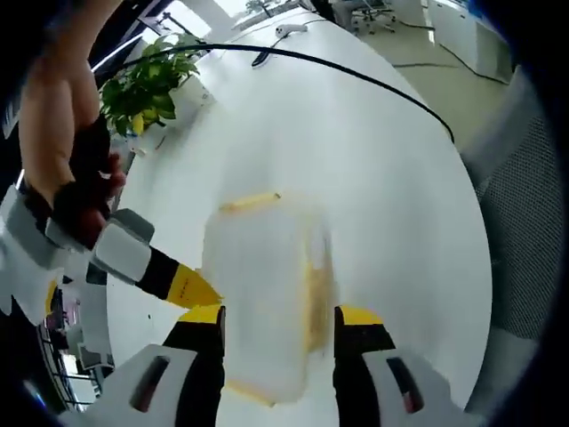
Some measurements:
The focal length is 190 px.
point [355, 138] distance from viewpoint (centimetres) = 21.1
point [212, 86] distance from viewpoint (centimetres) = 52.6
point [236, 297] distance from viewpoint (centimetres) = 22.2
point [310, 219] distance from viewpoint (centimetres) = 20.9
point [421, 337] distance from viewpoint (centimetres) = 11.6
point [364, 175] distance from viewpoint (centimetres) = 19.3
